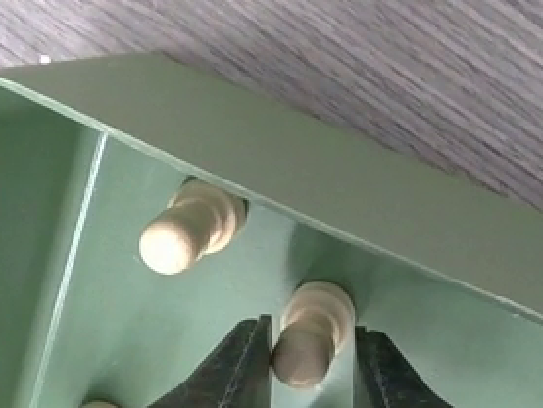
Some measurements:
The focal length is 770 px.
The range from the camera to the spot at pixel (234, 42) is 6.2 in.
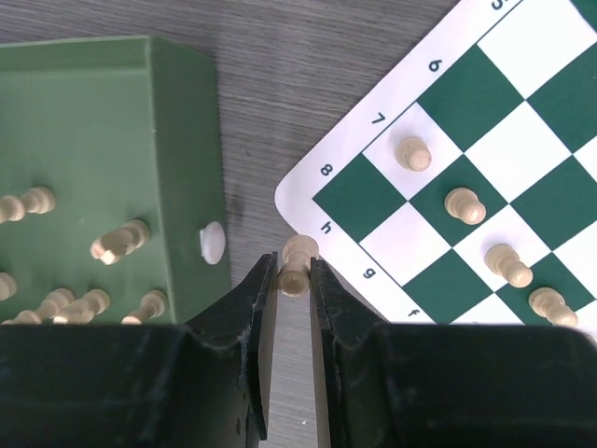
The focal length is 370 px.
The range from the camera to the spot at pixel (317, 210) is 8.1 in.
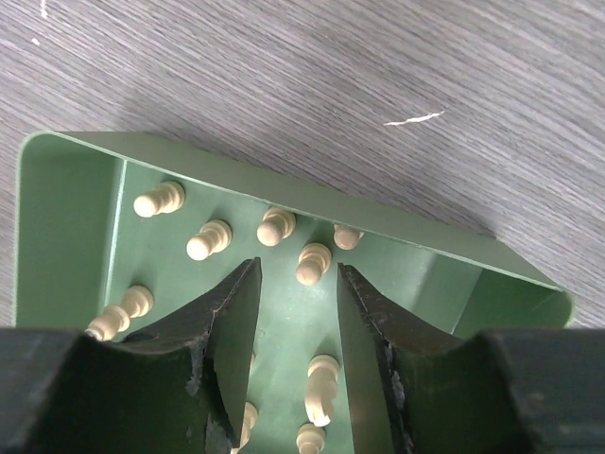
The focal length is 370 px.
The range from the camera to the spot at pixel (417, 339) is 2.8 in.
